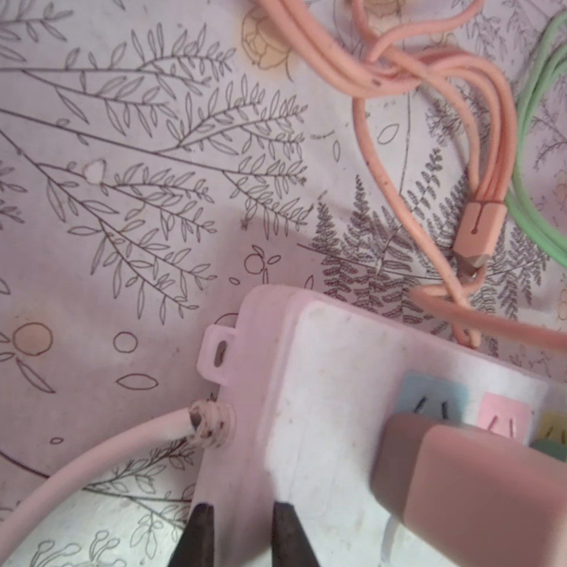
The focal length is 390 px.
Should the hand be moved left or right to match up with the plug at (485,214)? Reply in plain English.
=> From the hand's current position, the plug at (485,214) is to the right.
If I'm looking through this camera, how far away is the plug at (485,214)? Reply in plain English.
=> The photo places the plug at (485,214) at a depth of 15.9 centimeters.
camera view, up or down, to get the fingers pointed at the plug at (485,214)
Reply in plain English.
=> In the wrist camera image, pointing straight at the plug at (485,214) requires the gripper to move up.
